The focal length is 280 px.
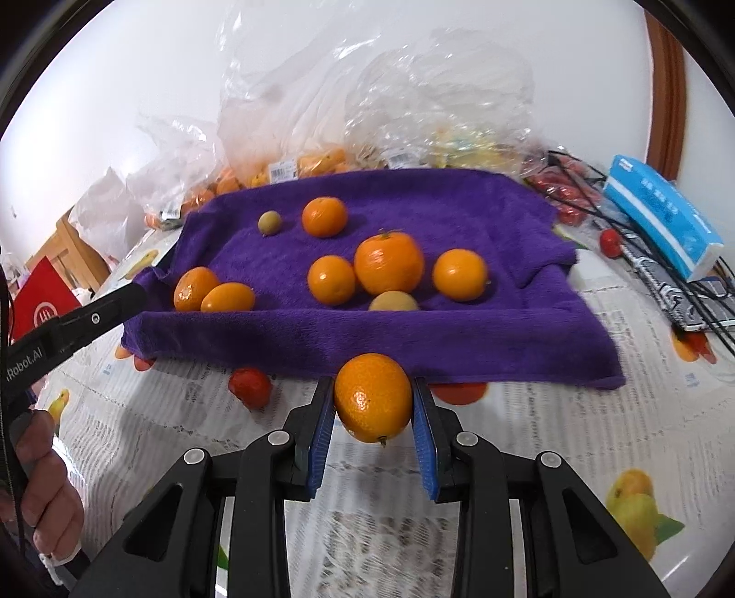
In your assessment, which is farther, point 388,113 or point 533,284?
point 388,113

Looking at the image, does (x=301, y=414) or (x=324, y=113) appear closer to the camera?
(x=301, y=414)

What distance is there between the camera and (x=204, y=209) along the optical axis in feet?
0.891

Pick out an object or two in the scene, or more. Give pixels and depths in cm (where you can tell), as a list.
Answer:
- tabletop (528, 414): 12.4 cm
- orange (373, 397): 9.9 cm
- small red fruit (251, 388): 13.5 cm
- blue box (662, 216)
- purple towel (414, 341): 13.3 cm

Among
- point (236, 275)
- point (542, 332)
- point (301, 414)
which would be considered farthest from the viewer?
point (236, 275)

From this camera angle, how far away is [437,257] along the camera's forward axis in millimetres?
208

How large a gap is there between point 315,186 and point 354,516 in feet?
0.975

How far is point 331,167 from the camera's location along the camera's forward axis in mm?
326

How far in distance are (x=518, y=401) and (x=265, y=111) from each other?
1.148 feet

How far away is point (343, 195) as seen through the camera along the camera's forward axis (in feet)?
0.930

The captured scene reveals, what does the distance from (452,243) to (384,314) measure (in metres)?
0.120

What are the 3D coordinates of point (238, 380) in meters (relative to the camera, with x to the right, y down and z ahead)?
(-0.072, 0.036, 0.136)

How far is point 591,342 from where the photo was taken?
4.59 inches

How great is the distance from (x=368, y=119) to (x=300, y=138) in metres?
0.092

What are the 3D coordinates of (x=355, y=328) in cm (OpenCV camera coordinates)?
(-0.8, 0.7, 13.4)

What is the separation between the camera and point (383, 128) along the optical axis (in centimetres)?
26.1

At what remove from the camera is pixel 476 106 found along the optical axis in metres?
0.199

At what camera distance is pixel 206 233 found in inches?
10.10
